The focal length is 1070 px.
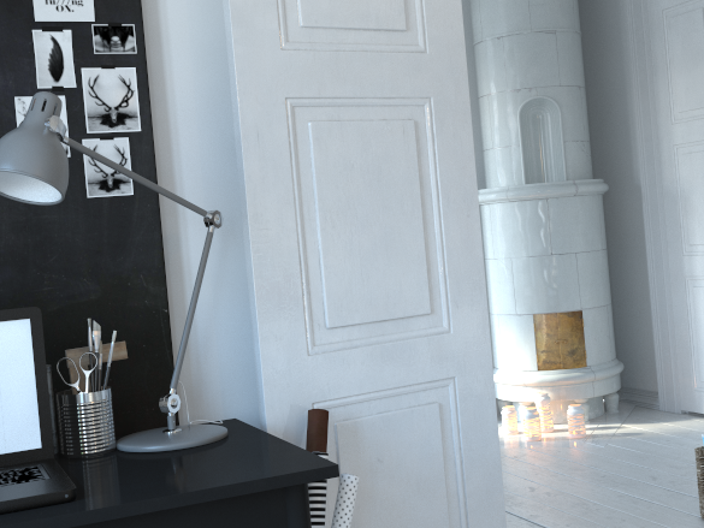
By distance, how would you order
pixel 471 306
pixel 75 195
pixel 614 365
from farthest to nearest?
pixel 614 365 > pixel 471 306 > pixel 75 195

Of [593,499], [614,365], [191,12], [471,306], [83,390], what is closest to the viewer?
[83,390]

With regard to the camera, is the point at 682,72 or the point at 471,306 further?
the point at 682,72

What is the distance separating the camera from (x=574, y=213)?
19.1 feet

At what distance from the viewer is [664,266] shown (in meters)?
5.88

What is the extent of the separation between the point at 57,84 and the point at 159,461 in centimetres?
90

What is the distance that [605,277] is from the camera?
19.6ft

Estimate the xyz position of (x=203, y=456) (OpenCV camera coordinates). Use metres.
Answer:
(-0.28, 0.37, 2.06)

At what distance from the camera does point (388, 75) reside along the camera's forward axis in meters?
2.64

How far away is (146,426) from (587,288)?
3815 mm

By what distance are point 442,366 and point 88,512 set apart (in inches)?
46.9

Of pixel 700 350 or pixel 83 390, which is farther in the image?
pixel 700 350

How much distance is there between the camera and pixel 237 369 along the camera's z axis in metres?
2.61

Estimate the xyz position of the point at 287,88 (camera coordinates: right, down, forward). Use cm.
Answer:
(-15, -41, 249)

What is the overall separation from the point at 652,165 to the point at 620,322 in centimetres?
105

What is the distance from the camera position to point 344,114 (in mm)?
2584

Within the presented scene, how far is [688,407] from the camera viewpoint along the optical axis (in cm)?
581

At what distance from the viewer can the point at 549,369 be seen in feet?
19.1

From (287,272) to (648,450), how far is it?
3155mm

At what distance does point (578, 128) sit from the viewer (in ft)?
19.4

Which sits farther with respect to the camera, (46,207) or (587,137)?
(587,137)

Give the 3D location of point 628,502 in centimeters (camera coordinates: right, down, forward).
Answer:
(110, 95, 421)

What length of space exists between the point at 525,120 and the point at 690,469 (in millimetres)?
2194
